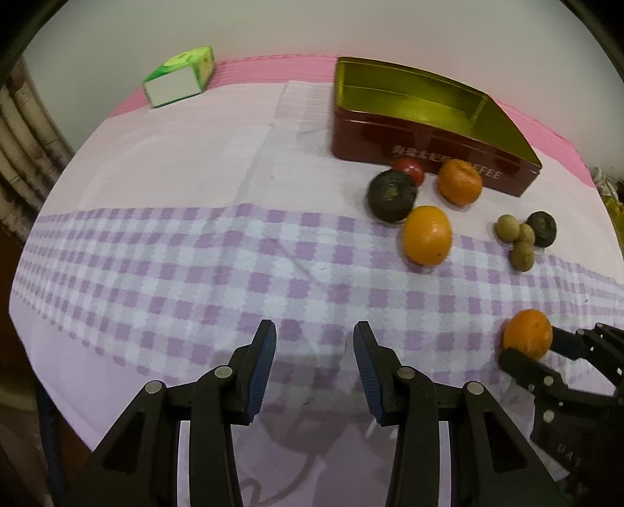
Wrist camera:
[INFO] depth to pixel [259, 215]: 172 millimeters
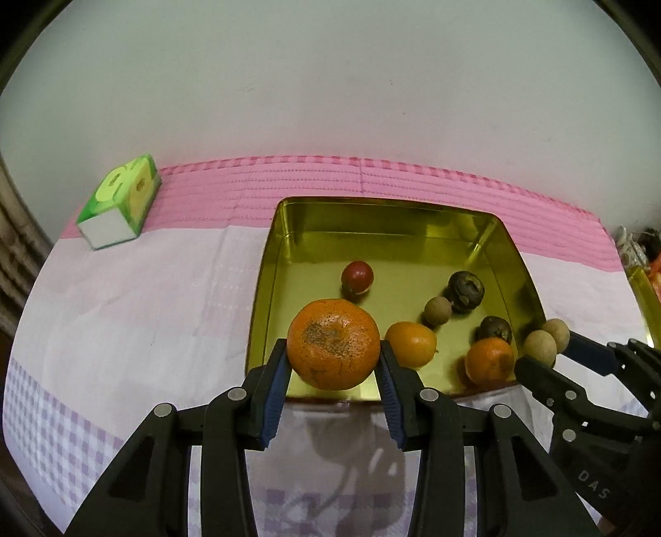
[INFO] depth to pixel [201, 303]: 213 millimeters
